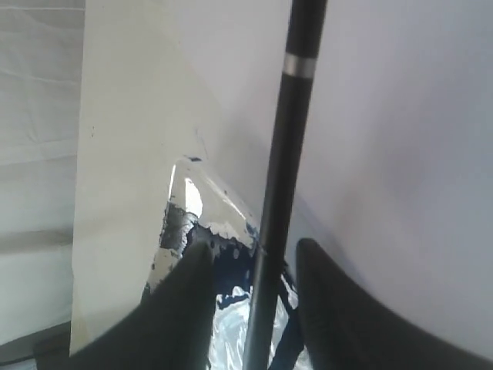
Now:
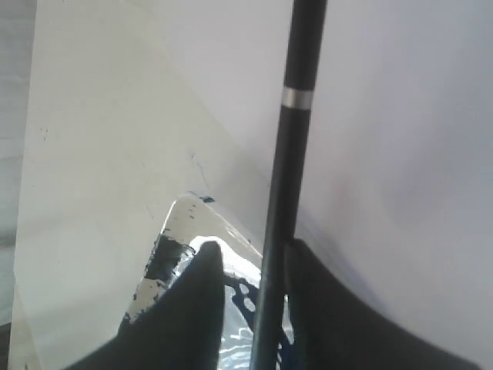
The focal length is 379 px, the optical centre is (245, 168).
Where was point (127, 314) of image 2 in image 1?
[147, 284]
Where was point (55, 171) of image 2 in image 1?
[98, 163]
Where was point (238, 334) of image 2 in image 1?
[232, 292]
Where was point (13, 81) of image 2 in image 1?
[67, 86]
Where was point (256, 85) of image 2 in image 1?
[240, 55]
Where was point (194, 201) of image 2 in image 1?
[188, 164]
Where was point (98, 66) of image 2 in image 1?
[127, 60]
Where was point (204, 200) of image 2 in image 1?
[192, 159]
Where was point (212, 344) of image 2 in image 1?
on the gripper
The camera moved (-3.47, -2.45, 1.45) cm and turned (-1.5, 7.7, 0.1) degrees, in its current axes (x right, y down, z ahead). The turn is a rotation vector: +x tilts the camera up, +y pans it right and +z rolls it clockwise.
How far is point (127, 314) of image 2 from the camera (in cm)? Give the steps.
In image 1: (147, 284)
Lens distortion: small
Without the rotation = (147, 284) rotated by (1.5, -7.7, -0.1) degrees = (92, 278)
Shift in y = 278 - 314 = -36 px
Pixels from centre = 278 - 168 = 110 px
Depth = (focal length × move down - pixels from centre × move ahead) / shift = (379 × (-2.45) - 110 × 1.45) / (-36) = (-928.55 - 159.5) / (-36) = -1088.05 / (-36) = 30.2 cm
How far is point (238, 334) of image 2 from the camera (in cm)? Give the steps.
In image 1: (232, 292)
Lens distortion: small
Without the rotation = (232, 292) rotated by (1.5, -7.7, -0.1) degrees = (181, 283)
Shift in x = 181 - 238 = -57 px
Pixels from centre = 181 - 245 = -64 px
Depth = (focal length × move right - pixels from centre × move ahead) / shift = (379 × (-3.47) - (-64) × 1.45) / (-57) = (-1315.13 - (-92.8)) / (-57) = -1222.33 / (-57) = 21.4 cm
